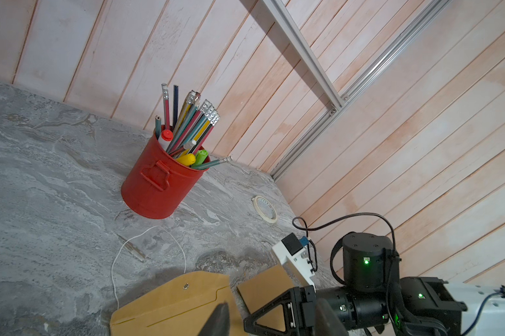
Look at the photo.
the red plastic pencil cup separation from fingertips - 28 centimetres
